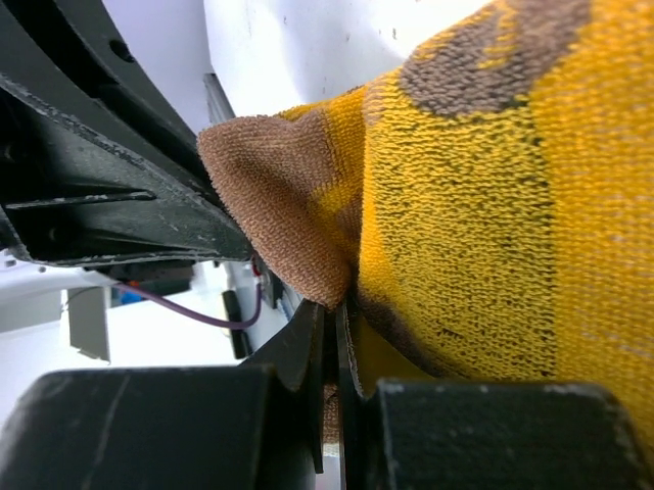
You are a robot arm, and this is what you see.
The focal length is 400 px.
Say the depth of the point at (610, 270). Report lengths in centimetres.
6.0
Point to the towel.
(491, 204)
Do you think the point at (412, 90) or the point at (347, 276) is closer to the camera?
point at (412, 90)
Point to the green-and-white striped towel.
not in frame
